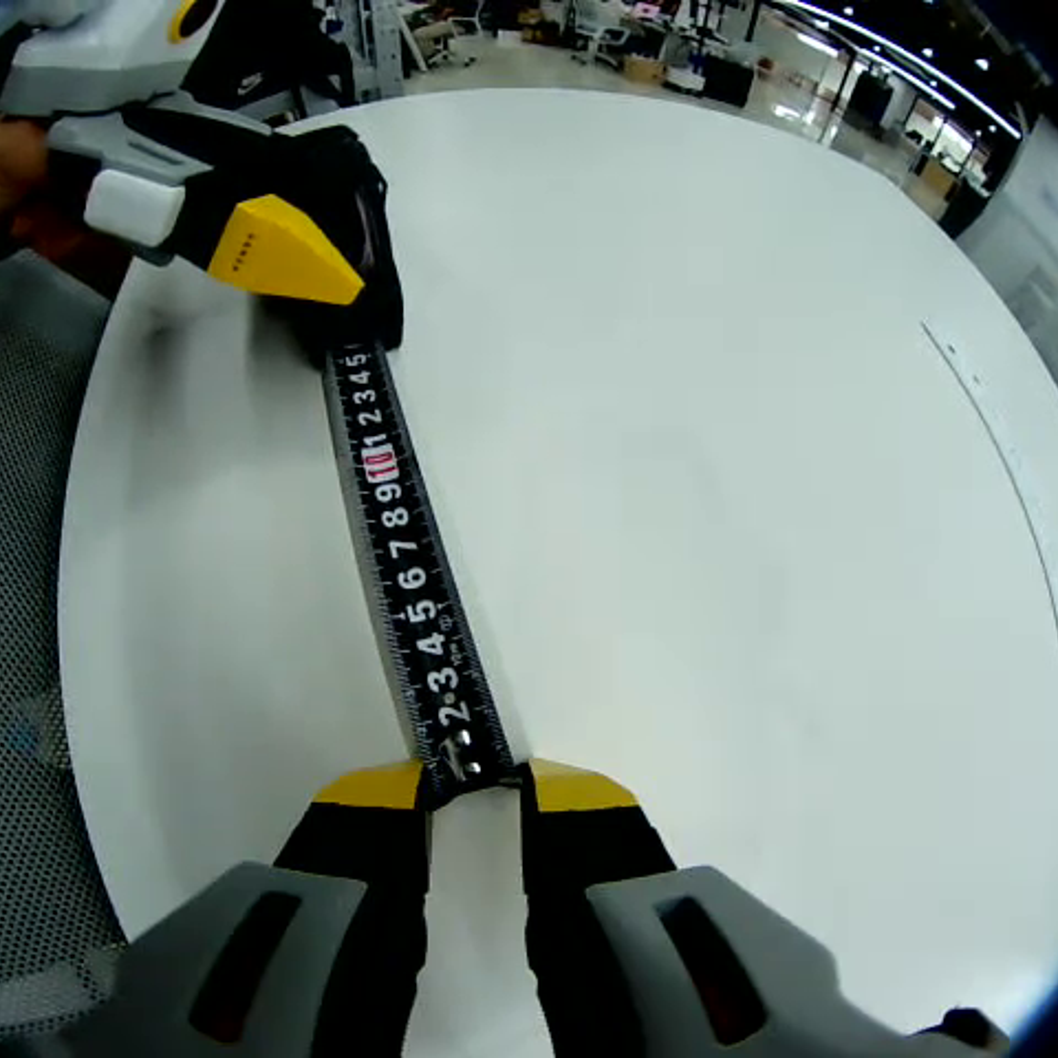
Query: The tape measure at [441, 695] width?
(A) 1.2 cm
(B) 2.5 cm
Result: (B)
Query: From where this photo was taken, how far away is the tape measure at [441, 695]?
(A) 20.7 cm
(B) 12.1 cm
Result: (B)
